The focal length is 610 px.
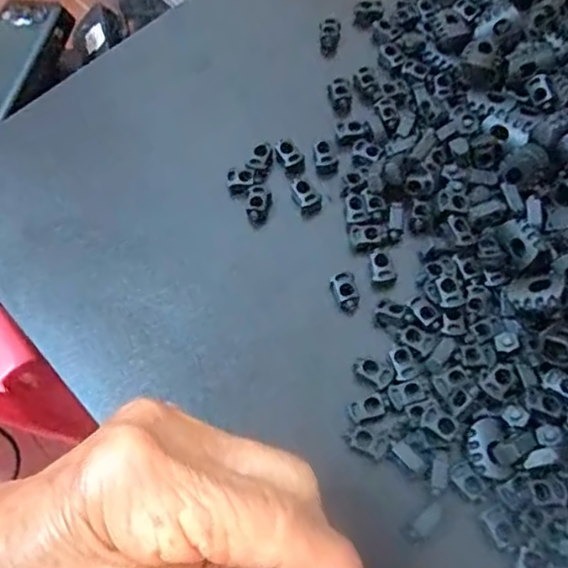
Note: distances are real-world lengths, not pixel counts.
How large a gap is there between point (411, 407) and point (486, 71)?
15.9 centimetres

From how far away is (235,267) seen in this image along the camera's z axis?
27.0 cm

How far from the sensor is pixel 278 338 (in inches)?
10.10

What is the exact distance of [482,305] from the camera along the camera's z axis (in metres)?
0.246

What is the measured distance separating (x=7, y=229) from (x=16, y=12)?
38.2 cm

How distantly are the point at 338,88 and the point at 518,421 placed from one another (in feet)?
0.572

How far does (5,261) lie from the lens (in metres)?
0.277

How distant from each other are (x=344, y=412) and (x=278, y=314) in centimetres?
5.3

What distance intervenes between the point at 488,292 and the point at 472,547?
0.320 feet

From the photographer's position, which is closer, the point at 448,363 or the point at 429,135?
the point at 448,363

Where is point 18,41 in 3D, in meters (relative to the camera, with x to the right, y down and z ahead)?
(-0.232, -0.212, 0.531)

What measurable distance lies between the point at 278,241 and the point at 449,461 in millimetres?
117

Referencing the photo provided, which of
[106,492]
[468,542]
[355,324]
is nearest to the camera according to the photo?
[106,492]

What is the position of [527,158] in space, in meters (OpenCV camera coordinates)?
(0.103, -0.053, 0.257)

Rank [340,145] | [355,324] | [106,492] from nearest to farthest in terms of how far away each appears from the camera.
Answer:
[106,492] → [355,324] → [340,145]

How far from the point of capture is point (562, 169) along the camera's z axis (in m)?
0.252

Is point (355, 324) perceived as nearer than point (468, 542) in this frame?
No

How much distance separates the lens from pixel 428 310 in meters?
0.246

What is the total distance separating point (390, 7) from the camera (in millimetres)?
315

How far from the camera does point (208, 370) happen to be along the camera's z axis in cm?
25.0

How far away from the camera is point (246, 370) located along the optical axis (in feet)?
0.822

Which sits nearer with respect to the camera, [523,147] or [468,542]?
[468,542]

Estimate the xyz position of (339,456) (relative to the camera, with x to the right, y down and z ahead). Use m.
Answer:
(0.021, 0.064, 0.227)
